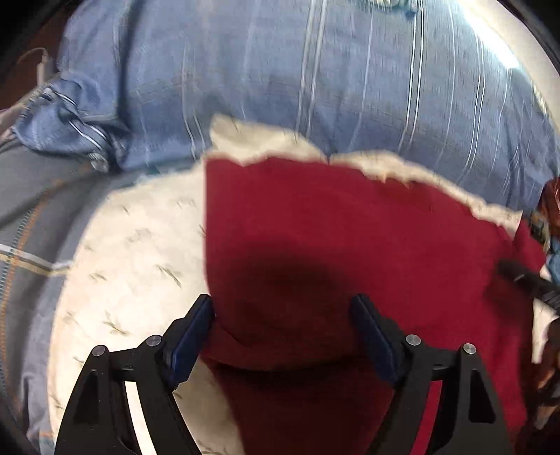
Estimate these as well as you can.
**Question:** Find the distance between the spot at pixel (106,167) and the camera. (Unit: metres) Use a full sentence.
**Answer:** From the lens, the spot at pixel (106,167) is about 0.210 metres away.

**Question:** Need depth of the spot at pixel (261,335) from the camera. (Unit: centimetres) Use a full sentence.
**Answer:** The spot at pixel (261,335) is at a depth of 10.5 centimetres.

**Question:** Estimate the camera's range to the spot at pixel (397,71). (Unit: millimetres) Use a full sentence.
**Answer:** The spot at pixel (397,71) sits 193 millimetres from the camera.

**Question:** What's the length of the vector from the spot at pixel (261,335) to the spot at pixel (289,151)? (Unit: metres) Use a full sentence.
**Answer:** The spot at pixel (261,335) and the spot at pixel (289,151) are 0.210 metres apart.

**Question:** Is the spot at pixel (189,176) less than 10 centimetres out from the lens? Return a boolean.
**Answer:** False

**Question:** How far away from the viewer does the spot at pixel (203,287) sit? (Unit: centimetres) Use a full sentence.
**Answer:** The camera is separated from the spot at pixel (203,287) by 13.0 centimetres.

